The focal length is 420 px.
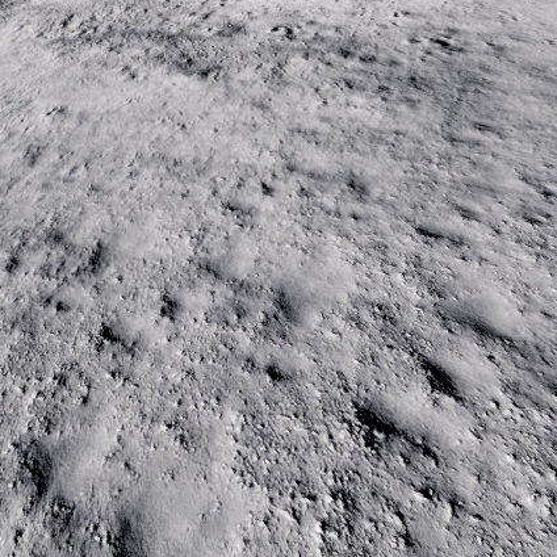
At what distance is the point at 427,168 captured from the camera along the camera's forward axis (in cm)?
989

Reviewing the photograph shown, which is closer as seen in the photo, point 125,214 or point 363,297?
point 363,297

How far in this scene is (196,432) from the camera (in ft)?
16.5

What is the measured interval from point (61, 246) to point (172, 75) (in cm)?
1202

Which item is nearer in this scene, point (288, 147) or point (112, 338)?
point (112, 338)

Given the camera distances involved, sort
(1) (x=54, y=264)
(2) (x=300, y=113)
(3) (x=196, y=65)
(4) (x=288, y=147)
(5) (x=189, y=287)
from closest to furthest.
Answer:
(5) (x=189, y=287), (1) (x=54, y=264), (4) (x=288, y=147), (2) (x=300, y=113), (3) (x=196, y=65)

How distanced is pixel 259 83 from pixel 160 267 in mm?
10604

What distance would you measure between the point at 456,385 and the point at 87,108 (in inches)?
648

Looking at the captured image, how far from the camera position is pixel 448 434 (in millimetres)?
4909

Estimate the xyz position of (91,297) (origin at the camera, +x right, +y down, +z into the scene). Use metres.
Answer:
(-3.39, 0.34, 7.25)

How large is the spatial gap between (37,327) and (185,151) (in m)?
7.07

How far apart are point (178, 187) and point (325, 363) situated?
651 cm

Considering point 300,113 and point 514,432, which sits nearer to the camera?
point 514,432

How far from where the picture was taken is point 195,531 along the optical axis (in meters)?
4.17

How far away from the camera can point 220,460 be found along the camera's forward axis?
187 inches

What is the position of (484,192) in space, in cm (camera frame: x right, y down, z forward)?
(408, -176, 898)

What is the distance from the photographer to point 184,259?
7.97 meters

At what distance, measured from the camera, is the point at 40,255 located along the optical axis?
851 centimetres

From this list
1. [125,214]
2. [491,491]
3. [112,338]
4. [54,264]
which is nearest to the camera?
[491,491]

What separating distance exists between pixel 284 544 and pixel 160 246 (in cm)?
589

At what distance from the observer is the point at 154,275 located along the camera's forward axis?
7.65 m

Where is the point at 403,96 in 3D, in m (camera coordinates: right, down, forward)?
(3.75, -5.58, 13.20)

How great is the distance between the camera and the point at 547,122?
11.0 m
